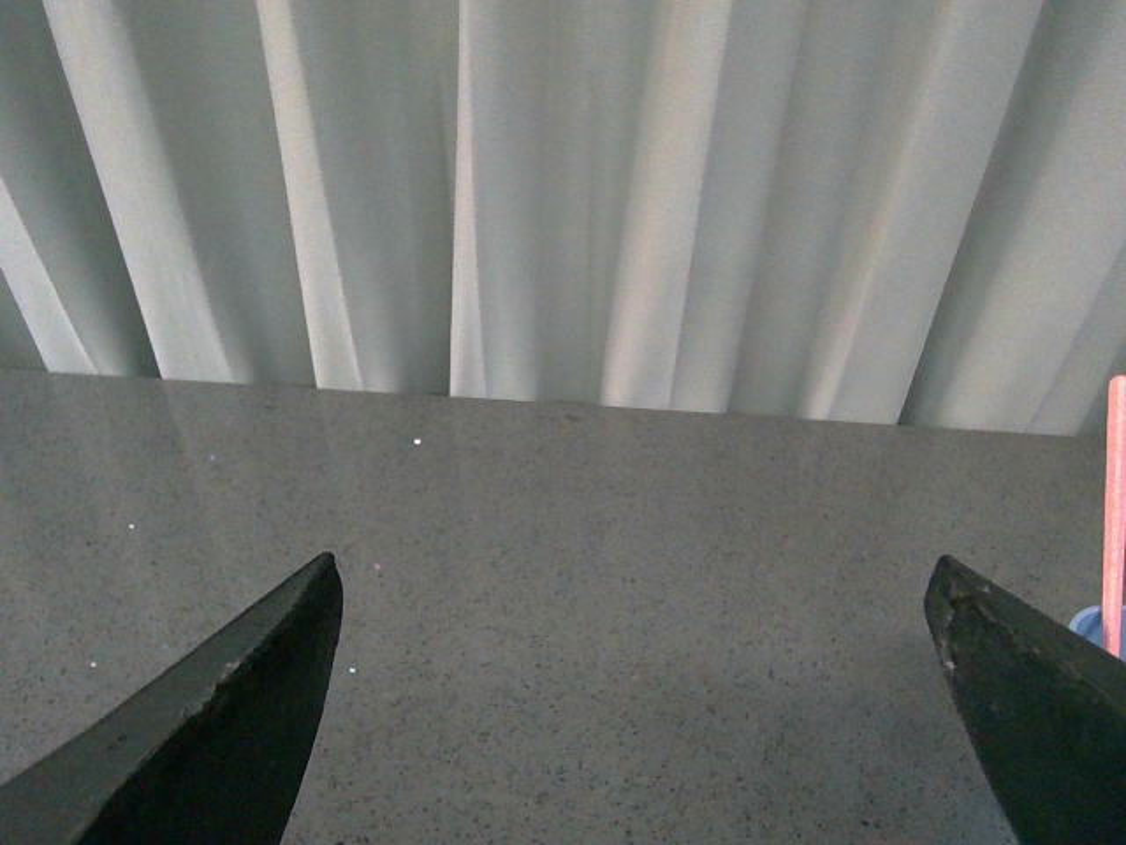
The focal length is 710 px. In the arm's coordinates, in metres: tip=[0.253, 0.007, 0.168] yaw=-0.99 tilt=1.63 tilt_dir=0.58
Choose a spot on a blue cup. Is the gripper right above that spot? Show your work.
Blue cup: at (1084, 617)
Going straight down, the gripper lands: below the picture
Error right in the picture ≈ 0.255 m
Error up in the picture ≈ 0.183 m
Picture right, in the arm's axes = (cos(yaw), sin(yaw)) = (cos(-0.99), sin(-0.99)) = (0.549, -0.836)
Picture up, in the arm's axes = (-sin(yaw), cos(yaw)) = (0.836, 0.549)
Move = error right × picture right + error up × picture up = 0.255 × (0.549, -0.836) + 0.183 × (0.836, 0.549) = (0.293, -0.113) m
New position = tip + move = (0.253, 0.007) + (0.293, -0.113) = (0.546, -0.106) m
Length of the move = √(0.293² + (-0.113)²) = 0.314 m
Lined up (within 0.02 m)? 0.314 ≥ 0.02, so no
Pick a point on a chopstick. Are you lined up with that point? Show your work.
Chopstick: at (1116, 602)
Going straight down, the gripper lands: below the picture
Error right in the picture ≈ 0.261 m
Error up in the picture ≈ 0.178 m
Picture right, in the arm's axes = (cos(yaw), sin(yaw)) = (cos(-0.99), sin(-0.99)) = (0.549, -0.836)
Picture up, in the arm's axes = (-sin(yaw), cos(yaw)) = (0.836, 0.549)
Move = error right × picture right + error up × picture up = 0.261 × (0.549, -0.836) + 0.178 × (0.836, 0.549) = (0.292, -0.120) m
New position = tip + move = (0.253, 0.007) + (0.292, -0.120) = (0.545, -0.113) m
Length of the move = √(0.292² + (-0.120)²) = 0.316 m
Lined up (within 0.02 m)? 0.316 ≥ 0.02, so no
